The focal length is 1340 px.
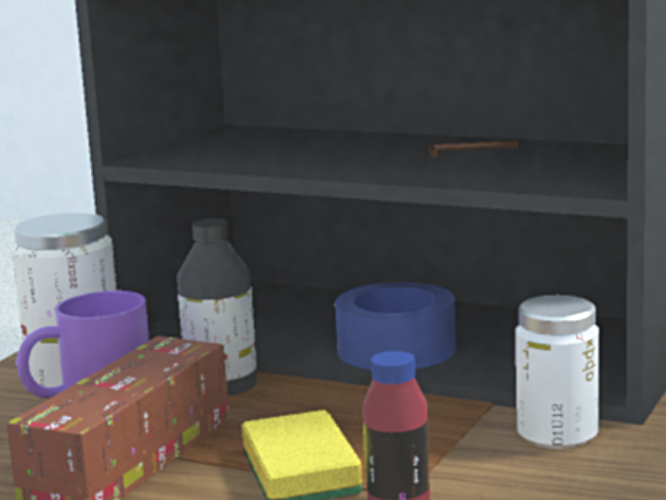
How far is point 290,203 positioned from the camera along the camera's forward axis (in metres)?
1.430

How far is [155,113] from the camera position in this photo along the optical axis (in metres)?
1.327

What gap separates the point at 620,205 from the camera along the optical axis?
103.7cm

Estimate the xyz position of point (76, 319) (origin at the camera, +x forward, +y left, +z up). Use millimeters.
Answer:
(1124, 212, -57)

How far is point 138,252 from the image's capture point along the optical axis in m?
1.320

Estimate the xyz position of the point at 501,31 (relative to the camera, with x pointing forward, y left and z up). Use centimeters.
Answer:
(127.0, -16.1, 20.9)

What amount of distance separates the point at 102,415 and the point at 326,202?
0.487m

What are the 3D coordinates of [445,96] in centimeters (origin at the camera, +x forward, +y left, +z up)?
(131.5, -11.0, 15.1)

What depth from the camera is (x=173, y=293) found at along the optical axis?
1380 millimetres

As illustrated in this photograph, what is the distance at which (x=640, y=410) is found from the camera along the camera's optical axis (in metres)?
1.074

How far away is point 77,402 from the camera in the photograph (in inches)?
39.71

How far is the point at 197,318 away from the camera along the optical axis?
1167 mm

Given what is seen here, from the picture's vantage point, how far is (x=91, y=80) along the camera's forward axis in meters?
1.238
